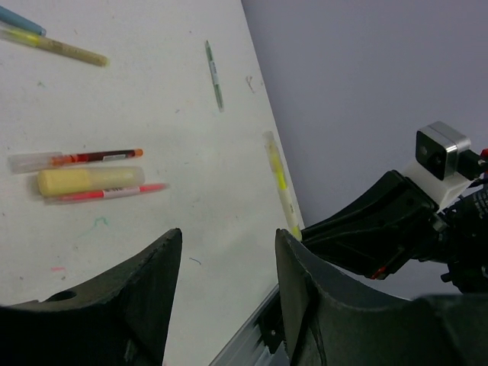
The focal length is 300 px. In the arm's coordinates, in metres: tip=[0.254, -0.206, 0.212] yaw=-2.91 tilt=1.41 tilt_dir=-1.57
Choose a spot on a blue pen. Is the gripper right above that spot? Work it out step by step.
Blue pen: at (27, 24)
Where the gripper would land: (38, 272)
Offset right in the picture ≈ -0.076 m
Offset up in the picture ≈ 0.221 m
Picture right, in the arm's axes = (cos(yaw), sin(yaw)) = (cos(-2.91), sin(-2.91)) = (-0.973, -0.230)
Picture up, in the arm's axes = (-sin(yaw), cos(yaw)) = (0.230, -0.973)
Move = offset right × picture right + offset up × picture up = -0.076 × (-0.973, -0.230) + 0.221 × (0.230, -0.973) = (0.125, -0.198) m
New position = tip + move = (0.254, -0.206) + (0.125, -0.198) = (0.379, -0.404) m
Length of the move = √(0.125² + (-0.198)²) = 0.234 m
Lined up (within 0.02 m)? 0.234 ≥ 0.02, so no
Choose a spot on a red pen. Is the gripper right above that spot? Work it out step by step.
Red pen: at (116, 192)
Where the gripper would land: (38, 272)
Offset right in the picture ≈ 0.052 m
Offset up in the picture ≈ 0.093 m
Picture right, in the arm's axes = (cos(yaw), sin(yaw)) = (cos(-2.91), sin(-2.91)) = (-0.973, -0.230)
Picture up, in the arm's axes = (-sin(yaw), cos(yaw)) = (0.230, -0.973)
Move = offset right × picture right + offset up × picture up = 0.052 × (-0.973, -0.230) + 0.093 × (0.230, -0.973) = (-0.029, -0.102) m
New position = tip + move = (0.254, -0.206) + (-0.029, -0.102) = (0.225, -0.308) m
Length of the move = √((-0.029)² + (-0.102)²) = 0.106 m
Lined up (within 0.02 m)? 0.106 ≥ 0.02, so no
